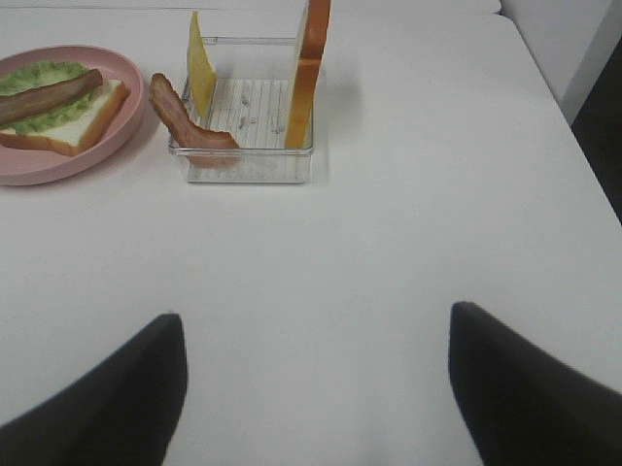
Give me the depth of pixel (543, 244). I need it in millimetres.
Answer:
About 428 millimetres.
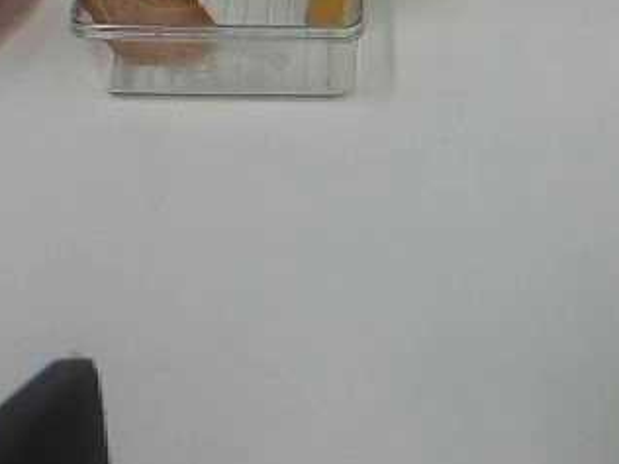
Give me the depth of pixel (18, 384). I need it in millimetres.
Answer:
About 384 millimetres.
